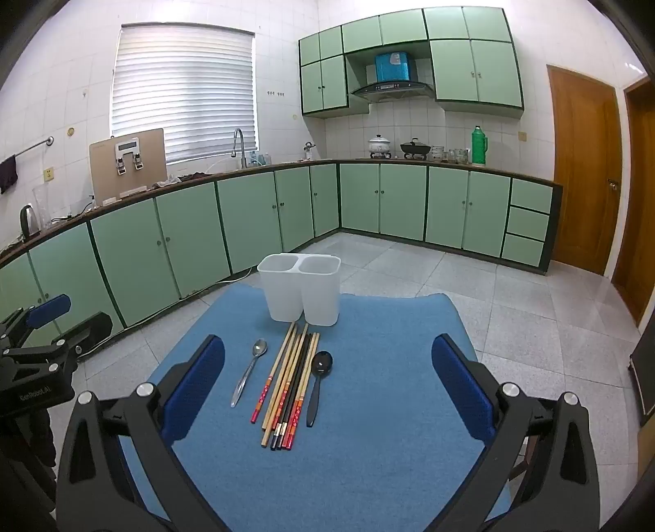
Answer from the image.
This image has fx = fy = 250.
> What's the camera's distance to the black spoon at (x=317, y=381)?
1.2 feet
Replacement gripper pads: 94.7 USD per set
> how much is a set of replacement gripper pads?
94.7 USD
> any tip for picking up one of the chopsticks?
Grip one mid-length, without dragging its neighbours.
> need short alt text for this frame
Robot grippers around a blue-covered table in a kitchen with green cabinets.
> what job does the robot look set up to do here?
It looks set up to sort the utensils on the table into the white containers.
